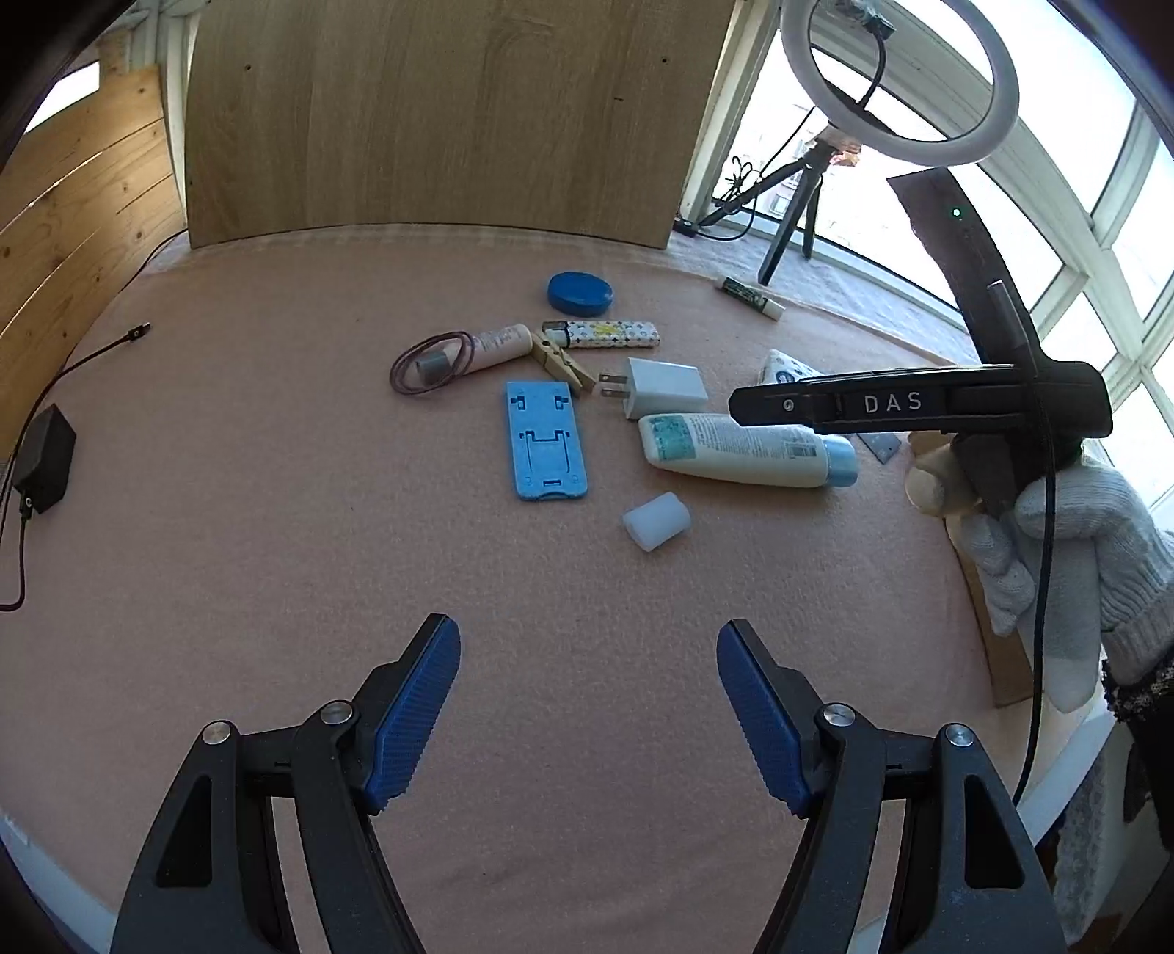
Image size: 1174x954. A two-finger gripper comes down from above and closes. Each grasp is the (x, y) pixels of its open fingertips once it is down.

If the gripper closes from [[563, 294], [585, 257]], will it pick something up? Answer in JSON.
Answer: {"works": false, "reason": "finger_hits_object"}

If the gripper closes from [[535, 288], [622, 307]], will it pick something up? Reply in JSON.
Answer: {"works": true}

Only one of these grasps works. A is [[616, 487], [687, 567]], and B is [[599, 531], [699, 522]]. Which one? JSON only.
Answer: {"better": "A", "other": "blocked"}

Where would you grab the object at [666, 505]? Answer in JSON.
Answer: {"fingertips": [[630, 493], [680, 559]]}

